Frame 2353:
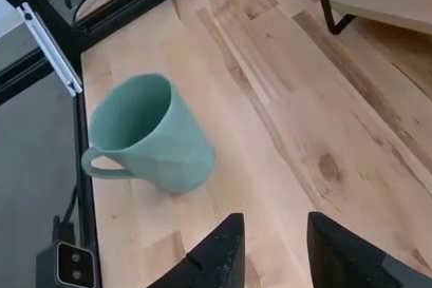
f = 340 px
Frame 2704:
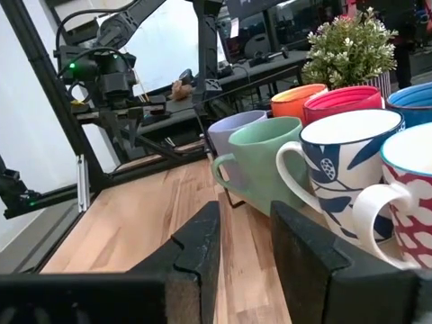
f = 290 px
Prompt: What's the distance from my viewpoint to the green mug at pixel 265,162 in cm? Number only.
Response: 31.7

